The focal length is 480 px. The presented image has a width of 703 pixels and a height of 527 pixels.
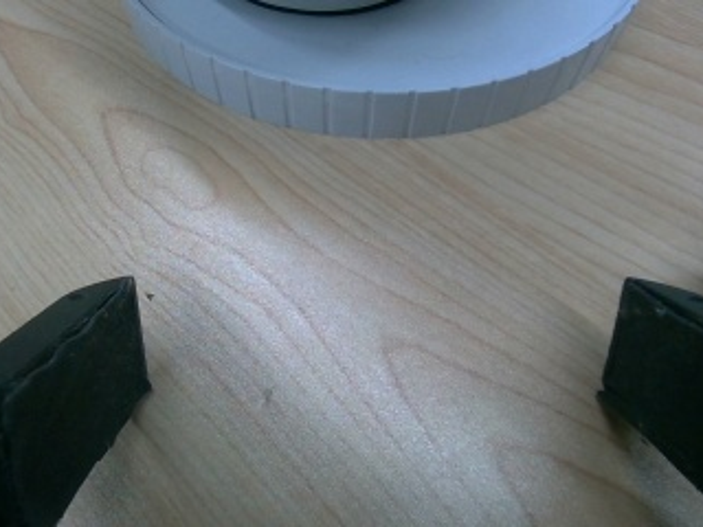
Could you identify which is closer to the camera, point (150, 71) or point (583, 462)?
point (583, 462)

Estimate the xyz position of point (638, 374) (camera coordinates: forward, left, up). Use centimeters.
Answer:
(7.8, -4.6, -1.8)

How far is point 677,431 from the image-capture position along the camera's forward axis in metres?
0.07

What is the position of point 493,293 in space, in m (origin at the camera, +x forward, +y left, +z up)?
(0.105, -0.031, -0.006)

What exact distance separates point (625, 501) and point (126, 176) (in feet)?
0.42

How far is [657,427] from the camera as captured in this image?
0.246 feet

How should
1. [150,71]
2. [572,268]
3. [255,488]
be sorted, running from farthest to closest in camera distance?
[150,71] > [572,268] > [255,488]

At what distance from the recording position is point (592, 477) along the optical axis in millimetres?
89

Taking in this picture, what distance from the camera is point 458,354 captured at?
0.325ft

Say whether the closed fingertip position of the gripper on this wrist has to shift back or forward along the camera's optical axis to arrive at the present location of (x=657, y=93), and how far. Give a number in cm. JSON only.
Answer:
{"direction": "forward", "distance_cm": 2.2}

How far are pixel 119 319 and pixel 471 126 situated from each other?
0.10 meters

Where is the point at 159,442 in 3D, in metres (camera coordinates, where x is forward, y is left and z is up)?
(0.089, 0.037, -0.034)

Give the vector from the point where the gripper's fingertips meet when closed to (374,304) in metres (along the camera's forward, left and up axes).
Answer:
(-0.009, -0.001, -0.002)

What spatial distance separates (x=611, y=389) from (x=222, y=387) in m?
0.08

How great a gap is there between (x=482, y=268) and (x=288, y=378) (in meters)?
0.05

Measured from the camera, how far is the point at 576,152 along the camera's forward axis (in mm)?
124

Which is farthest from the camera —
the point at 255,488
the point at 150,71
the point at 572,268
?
the point at 150,71

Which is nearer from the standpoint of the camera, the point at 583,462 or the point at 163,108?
the point at 583,462

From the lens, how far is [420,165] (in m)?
0.12

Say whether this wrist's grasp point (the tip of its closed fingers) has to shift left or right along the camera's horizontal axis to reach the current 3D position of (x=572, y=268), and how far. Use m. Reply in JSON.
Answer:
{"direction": "right", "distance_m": 0.045}

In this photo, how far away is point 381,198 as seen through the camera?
0.380ft

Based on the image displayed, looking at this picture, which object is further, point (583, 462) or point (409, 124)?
point (409, 124)

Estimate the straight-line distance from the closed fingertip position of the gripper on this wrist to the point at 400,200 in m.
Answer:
0.02

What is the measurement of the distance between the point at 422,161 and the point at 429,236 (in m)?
0.02

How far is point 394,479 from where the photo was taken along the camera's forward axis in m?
0.09

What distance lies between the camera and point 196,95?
0.13 metres

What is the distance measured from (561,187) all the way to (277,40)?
8.0 centimetres
